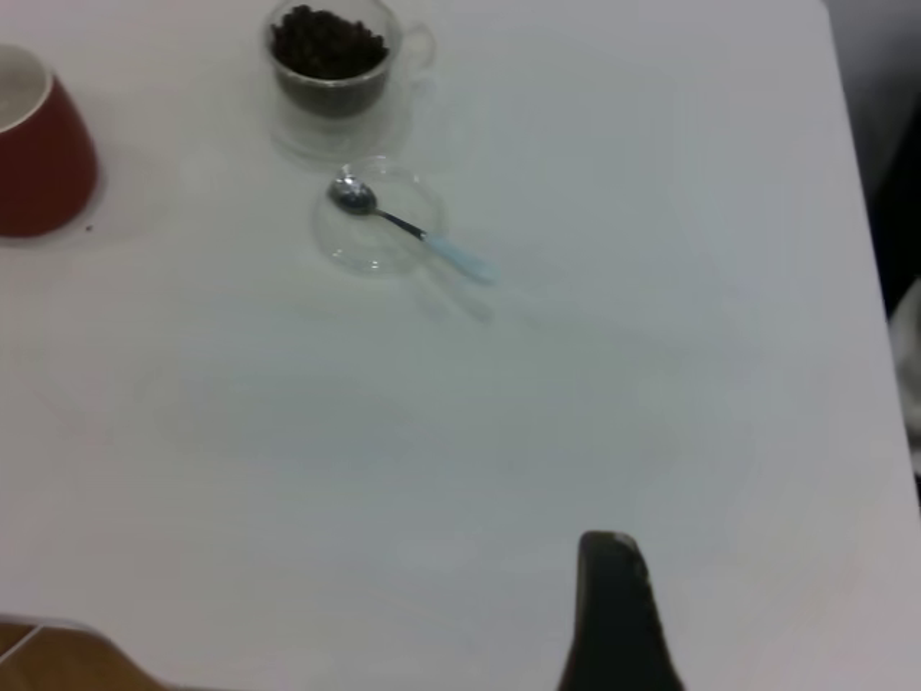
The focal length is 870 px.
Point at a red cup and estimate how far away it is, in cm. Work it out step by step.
Location: (49, 169)
Opposite edges: (48, 69), (48, 231)
Size in the image = 231 − 69 = 162 px
True size ≈ 10.0 cm
Distance from the camera = focal length × true size / size in the image = 870 × 10.0 / 162 = 53.7 cm
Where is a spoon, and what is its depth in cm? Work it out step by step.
Location: (350, 193)
Opposite edges: (333, 183), (485, 282)
Size in the image = √((485 − 333)² + (282 − 183)²) = 181 px
True size ≈ 12.1 cm
Distance from the camera = focal length × true size / size in the image = 870 × 12.1 / 181 = 58.2 cm
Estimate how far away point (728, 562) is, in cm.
47.4
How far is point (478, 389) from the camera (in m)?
0.515
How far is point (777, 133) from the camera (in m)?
0.632
